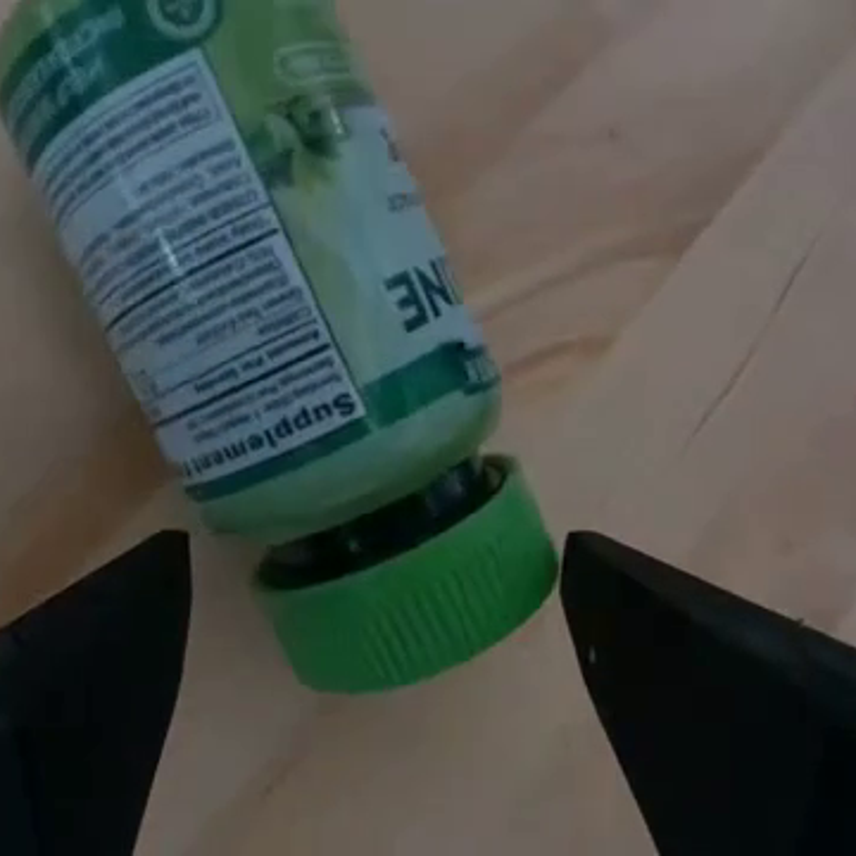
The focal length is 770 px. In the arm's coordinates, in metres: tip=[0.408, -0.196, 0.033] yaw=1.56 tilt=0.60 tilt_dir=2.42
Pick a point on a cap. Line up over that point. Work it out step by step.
Cap: at (412, 578)
Spot straight below the gripper: (387, 569)
Gap right in the picture ≈ -0.002 m
Gap up in the picture ≈ 0.000 m
Picture right, in the arm's axes = (cos(yaw), sin(yaw)) = (cos(1.56), sin(1.56)) = (0.011, 1.000)
Picture up, in the arm's axes = (-sin(yaw), cos(yaw)) = (-1.000, 0.011)
Move = gap right × picture right + gap up × picture up = -0.002 × (0.011, 1.000) + 0.000 × (-1.000, 0.011) = (0.000, -0.002) m
Goal = tip + move = (0.408, -0.196) + (0.000, -0.002) = (0.408, -0.198) m
Length of the move = √(0.000² + (-0.002)²) = 0.002 m
Lined up before moving (within 0.02 m)? 0.002 < 0.02, so yes
